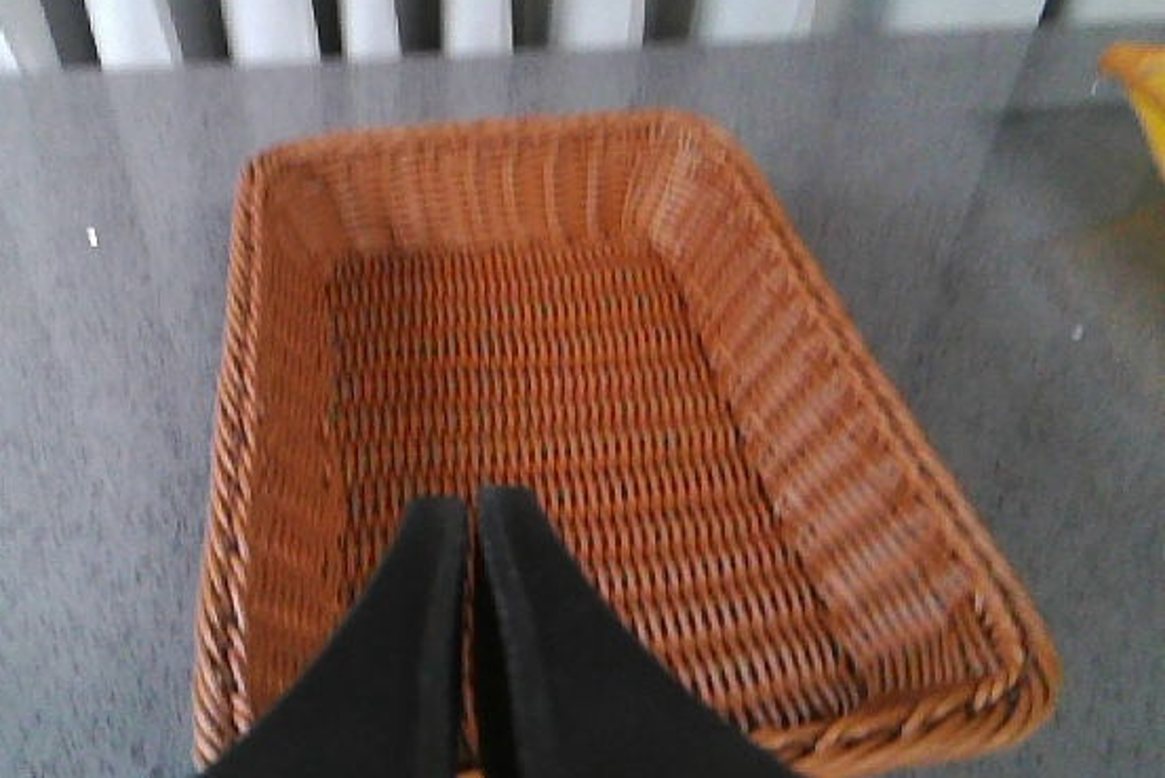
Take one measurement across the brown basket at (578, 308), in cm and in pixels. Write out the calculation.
True size ≈ 24.4 cm
Edges: (217, 430), (933, 452)
Size in pixels = √((933 − 217)² + (452 − 430)²) = 716 px
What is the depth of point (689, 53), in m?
0.718
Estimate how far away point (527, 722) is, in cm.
7.2
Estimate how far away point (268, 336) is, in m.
0.406
